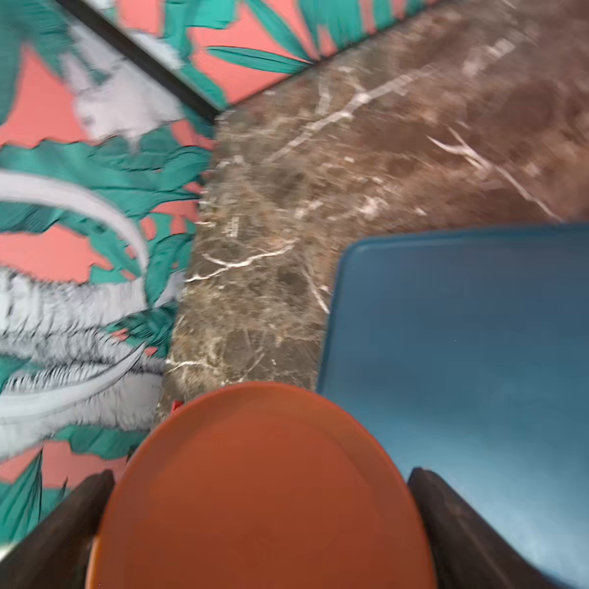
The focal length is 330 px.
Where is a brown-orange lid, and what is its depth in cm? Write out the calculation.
Position in the image: (262, 509)
Opposite edges: (117, 485), (406, 485)
Apparent size = 406 - 117 = 289 px
Real size: about 7.2 cm
Depth = focal length * real size / apparent size = 330 * 7.2 / 289 = 8.2 cm
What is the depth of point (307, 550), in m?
0.08
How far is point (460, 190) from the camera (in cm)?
35.5
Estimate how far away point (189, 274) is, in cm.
68.0
